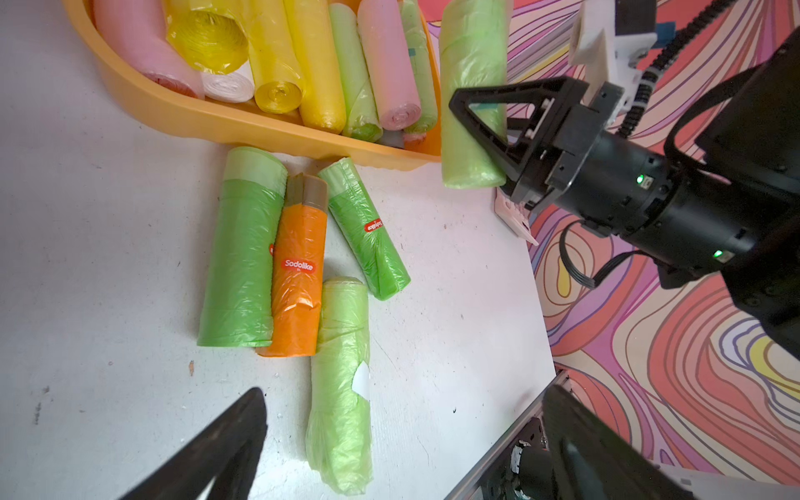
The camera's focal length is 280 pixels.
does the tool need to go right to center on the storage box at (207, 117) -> No
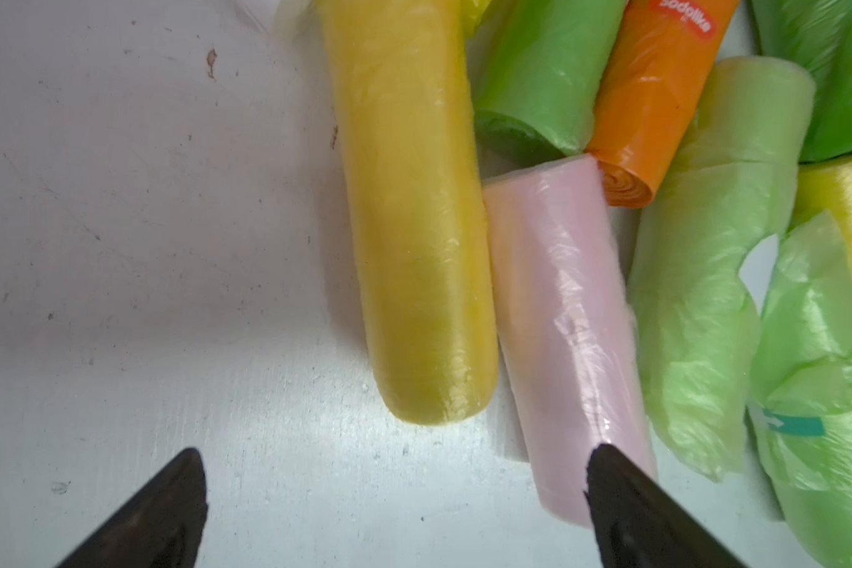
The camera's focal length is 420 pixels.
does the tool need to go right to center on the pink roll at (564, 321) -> Yes
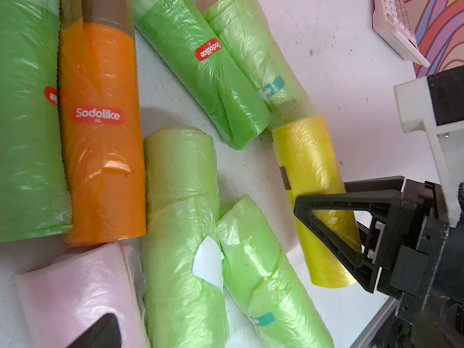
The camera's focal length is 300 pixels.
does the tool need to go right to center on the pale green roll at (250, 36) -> No
